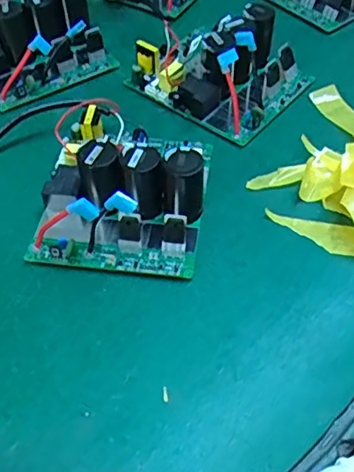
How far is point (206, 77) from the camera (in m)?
0.486
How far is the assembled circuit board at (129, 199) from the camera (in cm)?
42.3
